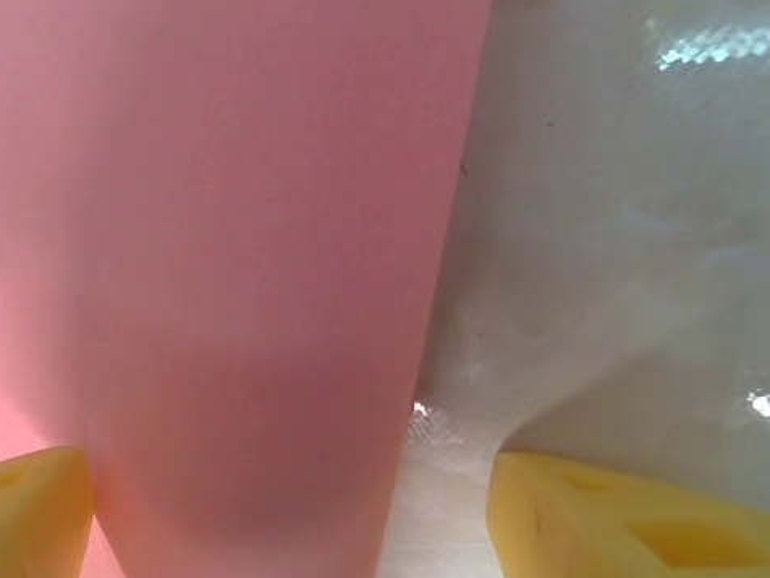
1. I'd like to know the vertical offset, gripper frame, from my fingers' line to the pink paper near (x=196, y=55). Roughly is fine.
Up by 58 mm
2. How far does the pink paper sit to either side of the jaws? Roughly is fine.
Left by 12 mm
3. How far should I advance the hand so its fingertips are level with the pink paper? Roughly is fine.
11 mm
